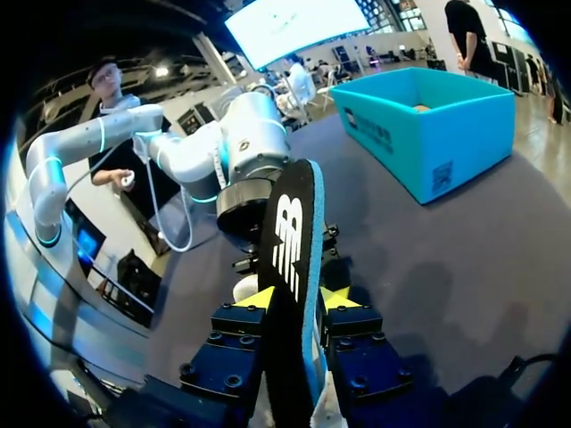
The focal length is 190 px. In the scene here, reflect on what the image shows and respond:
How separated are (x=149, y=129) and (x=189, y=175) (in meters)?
0.367

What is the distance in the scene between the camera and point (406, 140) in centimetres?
20.0

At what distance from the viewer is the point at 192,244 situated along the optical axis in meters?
0.462

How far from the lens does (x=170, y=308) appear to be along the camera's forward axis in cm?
32.7

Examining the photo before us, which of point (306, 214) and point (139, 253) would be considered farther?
point (139, 253)

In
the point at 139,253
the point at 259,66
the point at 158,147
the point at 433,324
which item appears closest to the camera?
the point at 433,324

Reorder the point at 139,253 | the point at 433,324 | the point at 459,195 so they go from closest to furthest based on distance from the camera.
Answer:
1. the point at 433,324
2. the point at 459,195
3. the point at 139,253

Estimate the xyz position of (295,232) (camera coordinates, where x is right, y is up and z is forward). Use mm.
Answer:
(-1, -7, 100)

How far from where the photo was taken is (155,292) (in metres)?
1.365

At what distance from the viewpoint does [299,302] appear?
0.281ft

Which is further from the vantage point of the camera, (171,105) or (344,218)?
(171,105)

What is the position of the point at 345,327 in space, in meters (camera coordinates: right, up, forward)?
(0.021, -0.048, 0.072)

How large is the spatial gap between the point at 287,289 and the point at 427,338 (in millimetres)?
165

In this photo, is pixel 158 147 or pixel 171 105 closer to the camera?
pixel 158 147

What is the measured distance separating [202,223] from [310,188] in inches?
20.47

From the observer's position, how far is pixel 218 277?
1.077ft

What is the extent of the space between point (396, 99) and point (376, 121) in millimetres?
318

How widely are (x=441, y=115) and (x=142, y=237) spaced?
344.7 cm

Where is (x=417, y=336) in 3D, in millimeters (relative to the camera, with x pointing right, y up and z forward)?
(123, -121, 136)

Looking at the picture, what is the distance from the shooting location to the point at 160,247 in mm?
2376

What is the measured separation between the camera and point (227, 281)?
31.0cm

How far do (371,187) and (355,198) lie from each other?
0.119 feet

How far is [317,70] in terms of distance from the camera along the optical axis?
412.2cm
